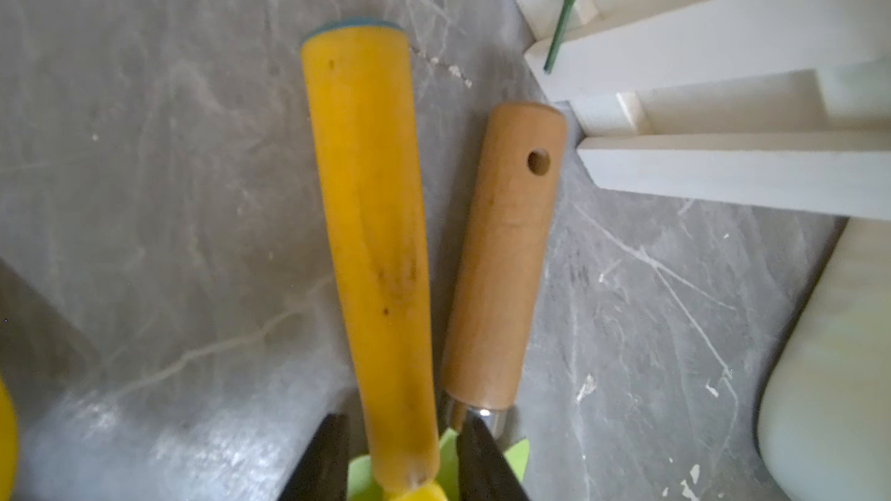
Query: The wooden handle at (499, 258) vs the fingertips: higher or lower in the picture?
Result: higher
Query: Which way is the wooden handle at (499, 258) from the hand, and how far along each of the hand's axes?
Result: 2.9 cm right / 2.6 cm up / 3.2 cm forward
